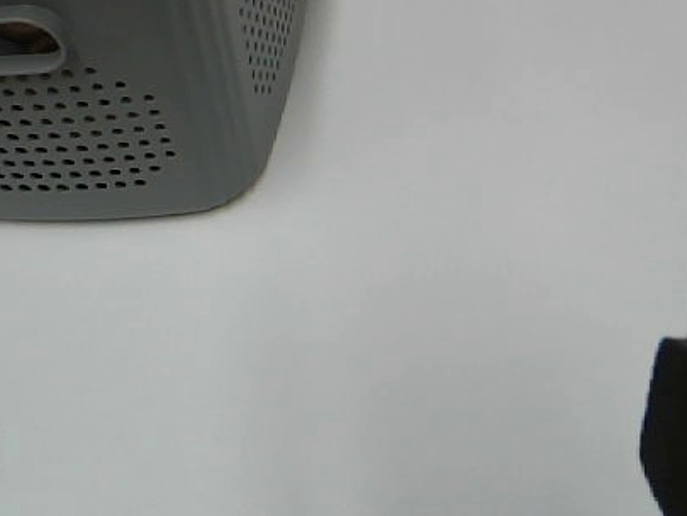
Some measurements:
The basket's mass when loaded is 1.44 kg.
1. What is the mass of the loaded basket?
The loaded basket has a mass of 1.44 kg.
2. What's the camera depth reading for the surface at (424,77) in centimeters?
51.4 cm
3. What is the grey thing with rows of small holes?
A plastic basket.
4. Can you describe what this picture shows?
A grey plastic basket with small holes sits at the upper left of a plain white surface, with part of a black object at the right edge.
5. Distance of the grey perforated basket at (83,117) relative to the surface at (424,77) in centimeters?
22.0 cm
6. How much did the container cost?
Can't tell from the photo.
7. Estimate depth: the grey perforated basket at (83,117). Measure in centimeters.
38.7 cm
